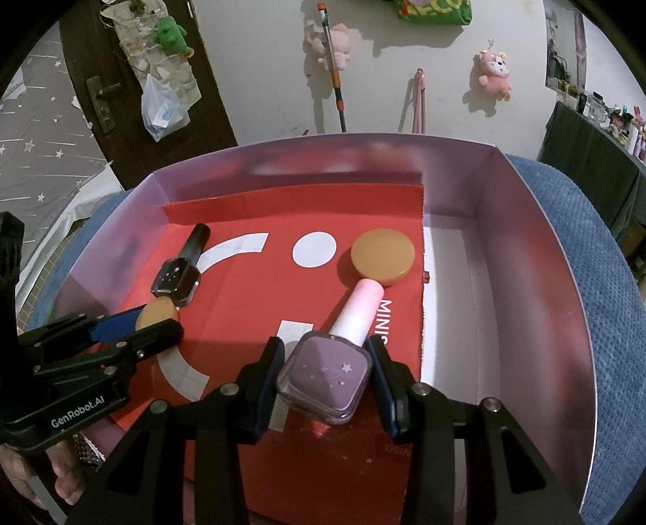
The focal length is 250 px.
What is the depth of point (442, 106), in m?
0.878
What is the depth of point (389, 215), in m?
0.176
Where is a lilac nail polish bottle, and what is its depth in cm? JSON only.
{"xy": [324, 376], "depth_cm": 9.3}
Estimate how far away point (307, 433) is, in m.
0.106
